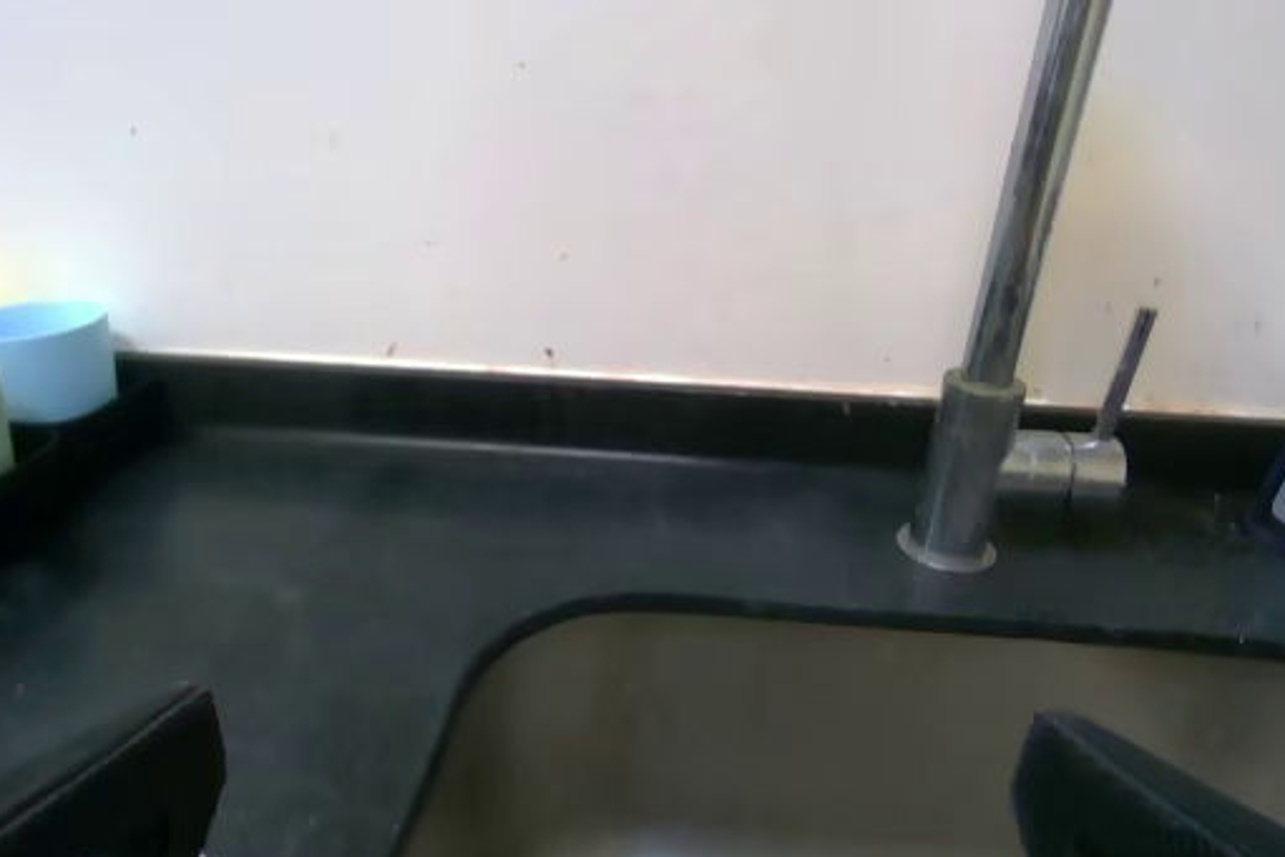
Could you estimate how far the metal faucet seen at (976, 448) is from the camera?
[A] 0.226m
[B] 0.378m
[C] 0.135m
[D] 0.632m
B
